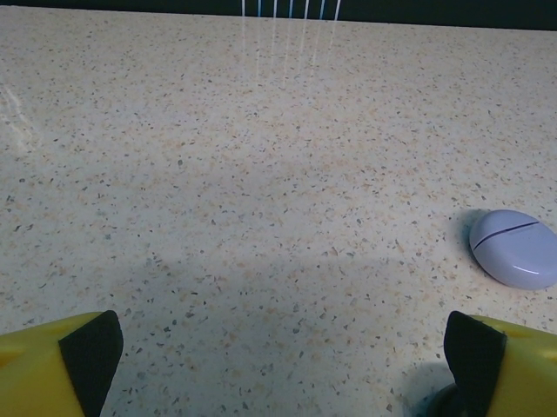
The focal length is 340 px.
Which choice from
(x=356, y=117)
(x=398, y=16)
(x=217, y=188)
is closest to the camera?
(x=217, y=188)

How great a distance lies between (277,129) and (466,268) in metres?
0.16

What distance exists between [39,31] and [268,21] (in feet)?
0.78

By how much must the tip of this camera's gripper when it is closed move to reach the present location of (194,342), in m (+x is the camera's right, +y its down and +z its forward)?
(-0.041, 0.030, 0.067)

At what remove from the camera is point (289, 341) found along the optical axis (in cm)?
16.3

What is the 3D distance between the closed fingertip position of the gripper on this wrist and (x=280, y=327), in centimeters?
7.9

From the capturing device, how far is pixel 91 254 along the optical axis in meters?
0.19

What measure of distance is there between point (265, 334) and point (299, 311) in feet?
0.07

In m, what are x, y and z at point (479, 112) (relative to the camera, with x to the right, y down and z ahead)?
(0.181, -0.086, 0.301)

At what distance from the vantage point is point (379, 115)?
28.6 centimetres

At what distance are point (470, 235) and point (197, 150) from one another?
0.614ft

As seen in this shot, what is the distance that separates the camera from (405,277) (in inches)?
7.48

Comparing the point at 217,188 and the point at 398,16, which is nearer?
the point at 217,188

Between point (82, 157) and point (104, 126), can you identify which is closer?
point (82, 157)

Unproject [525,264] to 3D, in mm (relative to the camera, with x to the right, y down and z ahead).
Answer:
(131, 30, 178)

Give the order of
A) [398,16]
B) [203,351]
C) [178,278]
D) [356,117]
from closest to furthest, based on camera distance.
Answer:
[203,351] < [178,278] < [356,117] < [398,16]

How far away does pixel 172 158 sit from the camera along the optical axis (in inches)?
9.33

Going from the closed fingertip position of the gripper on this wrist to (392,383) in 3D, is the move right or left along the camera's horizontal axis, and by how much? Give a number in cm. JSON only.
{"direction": "right", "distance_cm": 5.1}

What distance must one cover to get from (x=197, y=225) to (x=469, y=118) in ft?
0.82

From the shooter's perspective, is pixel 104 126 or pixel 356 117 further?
pixel 356 117

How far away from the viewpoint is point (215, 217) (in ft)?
0.68

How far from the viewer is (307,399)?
148 mm

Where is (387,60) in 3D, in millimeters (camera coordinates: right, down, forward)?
(113, -154, 350)

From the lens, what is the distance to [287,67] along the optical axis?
326 millimetres

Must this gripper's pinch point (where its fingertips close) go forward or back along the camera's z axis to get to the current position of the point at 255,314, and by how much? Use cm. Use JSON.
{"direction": "forward", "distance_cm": 7.8}

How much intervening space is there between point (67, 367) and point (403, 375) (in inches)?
5.55

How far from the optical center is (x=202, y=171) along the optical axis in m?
0.23
